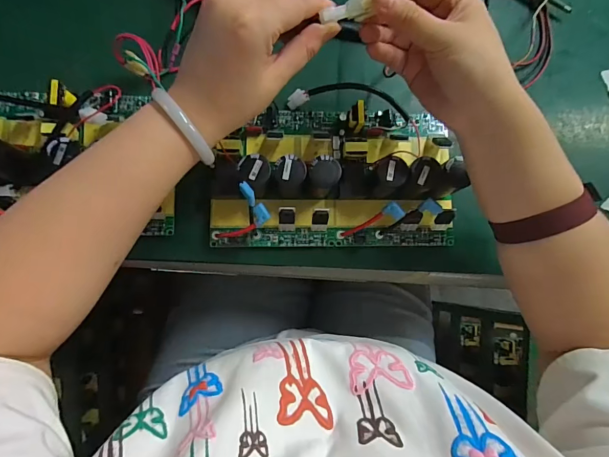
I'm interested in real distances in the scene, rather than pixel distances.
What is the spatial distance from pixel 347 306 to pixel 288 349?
27.6 cm

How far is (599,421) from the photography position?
240 mm

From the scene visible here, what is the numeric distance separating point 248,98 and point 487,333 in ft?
2.357

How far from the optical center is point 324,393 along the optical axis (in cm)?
26.0

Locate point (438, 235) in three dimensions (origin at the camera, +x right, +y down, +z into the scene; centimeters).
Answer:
(13.7, 0.7, 37.6)

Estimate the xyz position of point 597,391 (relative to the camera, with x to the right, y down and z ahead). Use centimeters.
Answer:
(20.0, 11.1, 25.2)

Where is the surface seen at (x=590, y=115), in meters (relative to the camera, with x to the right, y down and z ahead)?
(0.311, -0.122, 0.398)

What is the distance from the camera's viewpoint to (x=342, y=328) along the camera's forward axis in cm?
53.6

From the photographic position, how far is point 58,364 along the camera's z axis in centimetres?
63.2

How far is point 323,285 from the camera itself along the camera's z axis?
550 mm

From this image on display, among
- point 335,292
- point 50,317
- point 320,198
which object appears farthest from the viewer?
point 335,292

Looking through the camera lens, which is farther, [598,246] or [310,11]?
[598,246]

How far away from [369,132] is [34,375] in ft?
1.098

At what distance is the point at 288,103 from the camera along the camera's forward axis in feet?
1.242

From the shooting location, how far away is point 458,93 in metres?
0.265

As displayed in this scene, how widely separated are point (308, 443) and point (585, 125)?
1.394 ft

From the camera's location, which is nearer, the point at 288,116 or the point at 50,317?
the point at 50,317

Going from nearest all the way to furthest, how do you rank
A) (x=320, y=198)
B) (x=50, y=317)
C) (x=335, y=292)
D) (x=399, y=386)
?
1. (x=50, y=317)
2. (x=399, y=386)
3. (x=320, y=198)
4. (x=335, y=292)

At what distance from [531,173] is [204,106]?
23.4 centimetres

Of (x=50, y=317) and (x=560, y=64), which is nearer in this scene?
(x=50, y=317)

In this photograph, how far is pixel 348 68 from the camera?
1.281 ft

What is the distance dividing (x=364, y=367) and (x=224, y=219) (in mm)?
189

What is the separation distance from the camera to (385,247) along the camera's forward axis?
14.73 inches
